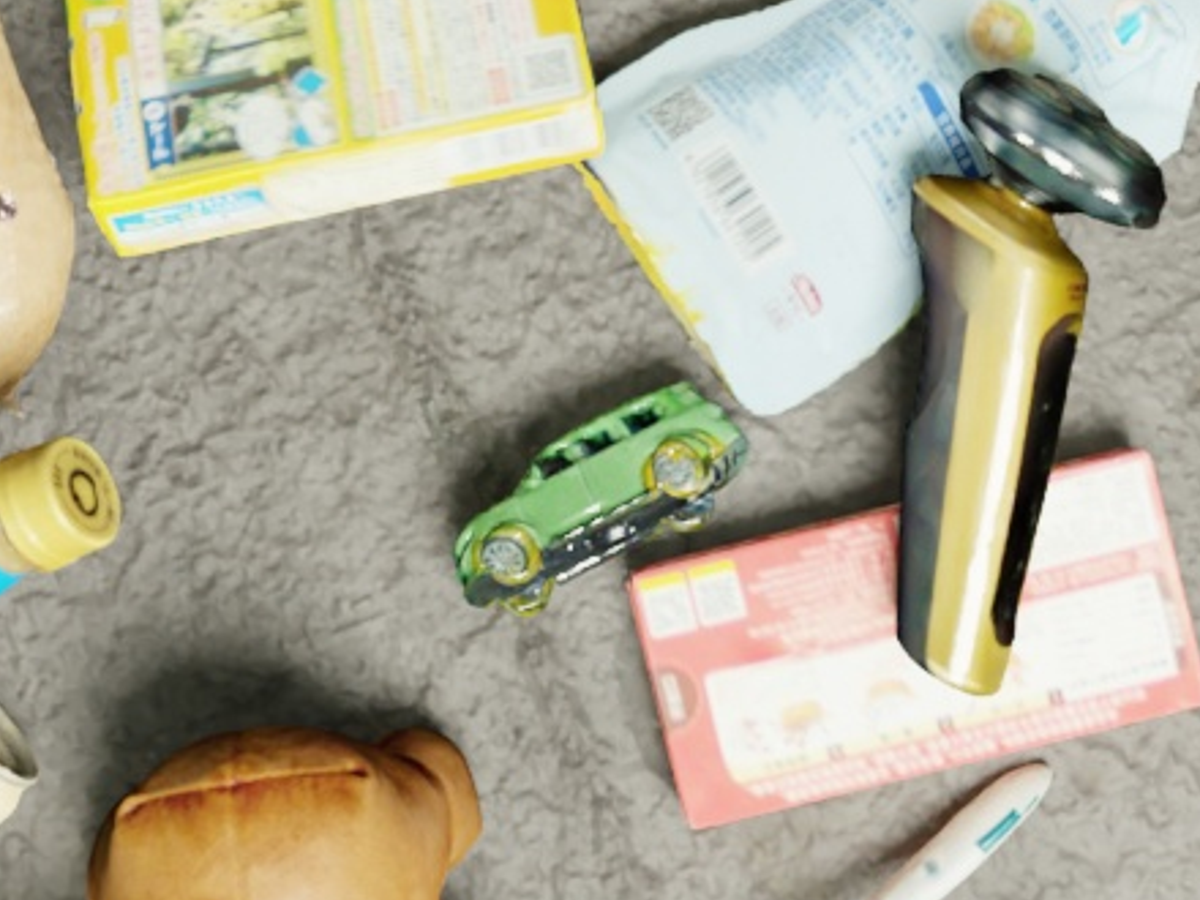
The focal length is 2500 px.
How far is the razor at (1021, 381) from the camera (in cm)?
67.0
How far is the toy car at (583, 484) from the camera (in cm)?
70.4
